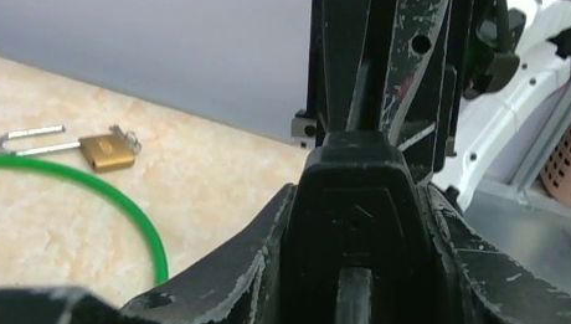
The spot at (227, 85) appears at a camera distance of 842 mm.
As the crow flies, the spot at (312, 271) to the spot at (227, 85) is 757 mm.
In camera coordinates, the spot at (3, 104) has a depth of 706 mm.
The range from the camera to the spot at (57, 86) is 770 mm.
The segment joining the spot at (410, 294) and the spot at (289, 65) has a length of 730 mm.
The z-distance from the camera to the spot at (565, 45) is 499 mm.
